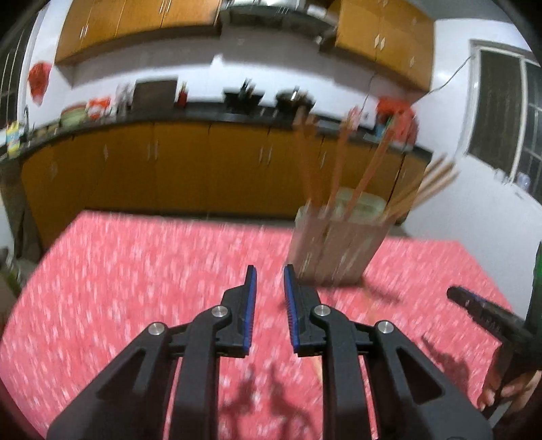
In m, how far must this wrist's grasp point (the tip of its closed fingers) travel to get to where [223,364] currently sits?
0.15

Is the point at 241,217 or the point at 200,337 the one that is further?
the point at 241,217

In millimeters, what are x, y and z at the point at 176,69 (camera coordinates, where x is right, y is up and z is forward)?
(-791, 1273, 1278)

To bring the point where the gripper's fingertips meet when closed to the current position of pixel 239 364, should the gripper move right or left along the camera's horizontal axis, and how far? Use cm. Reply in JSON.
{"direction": "left", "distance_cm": 3.5}

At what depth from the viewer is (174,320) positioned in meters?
0.22

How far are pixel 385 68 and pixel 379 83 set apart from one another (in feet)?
1.12

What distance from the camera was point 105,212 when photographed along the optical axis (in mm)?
1299

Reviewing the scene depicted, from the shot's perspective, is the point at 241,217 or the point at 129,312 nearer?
the point at 129,312

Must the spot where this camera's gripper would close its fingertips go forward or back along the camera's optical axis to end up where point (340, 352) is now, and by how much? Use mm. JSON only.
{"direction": "back", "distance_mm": 75}

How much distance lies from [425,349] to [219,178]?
1.35 metres

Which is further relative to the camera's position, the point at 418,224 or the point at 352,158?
the point at 418,224

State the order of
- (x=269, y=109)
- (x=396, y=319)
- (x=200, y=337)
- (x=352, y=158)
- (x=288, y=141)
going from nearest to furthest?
(x=200, y=337), (x=396, y=319), (x=288, y=141), (x=352, y=158), (x=269, y=109)

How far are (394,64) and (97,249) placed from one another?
2.13m

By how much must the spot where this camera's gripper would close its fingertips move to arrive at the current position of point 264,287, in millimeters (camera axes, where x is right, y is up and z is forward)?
(-8, -65, 171)

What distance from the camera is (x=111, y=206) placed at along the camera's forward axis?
1.28 metres

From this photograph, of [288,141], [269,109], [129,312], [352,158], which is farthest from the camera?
[269,109]

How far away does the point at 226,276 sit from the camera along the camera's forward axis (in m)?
0.31

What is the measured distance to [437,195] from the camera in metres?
1.41

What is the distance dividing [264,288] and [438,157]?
6.495ft

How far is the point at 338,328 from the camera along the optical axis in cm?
6.7

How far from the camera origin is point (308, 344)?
65 millimetres

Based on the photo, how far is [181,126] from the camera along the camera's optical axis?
109.7cm

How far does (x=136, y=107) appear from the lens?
1.31 metres

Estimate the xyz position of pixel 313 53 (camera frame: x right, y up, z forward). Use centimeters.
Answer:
(37.8, 147.0, 136.8)

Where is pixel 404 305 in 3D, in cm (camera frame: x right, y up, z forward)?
(23.9, -15.1, 29.2)

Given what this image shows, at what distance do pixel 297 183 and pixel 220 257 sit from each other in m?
1.18

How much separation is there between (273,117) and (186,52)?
1034mm
